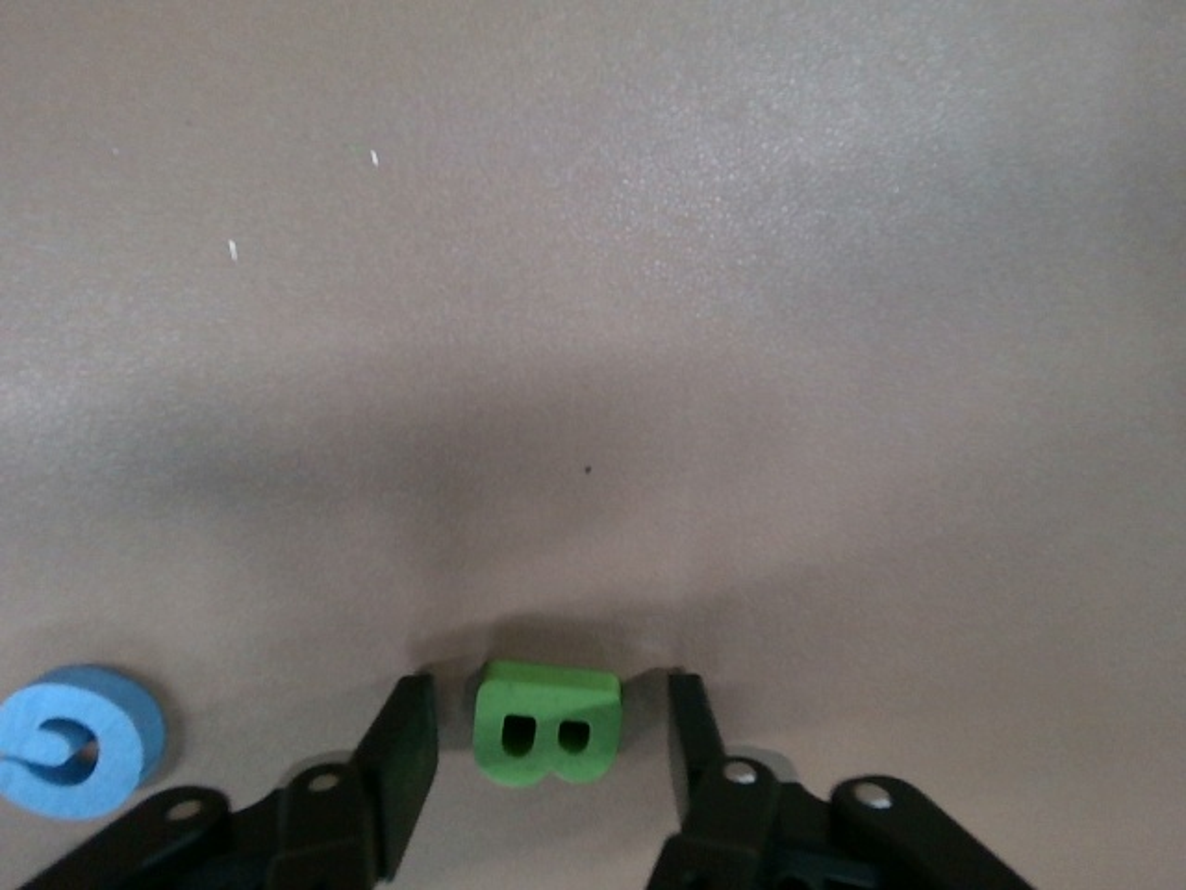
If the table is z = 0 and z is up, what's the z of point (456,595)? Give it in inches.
Its height is 0.0 in.
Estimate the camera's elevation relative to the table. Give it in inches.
The camera is at 5.7 in.
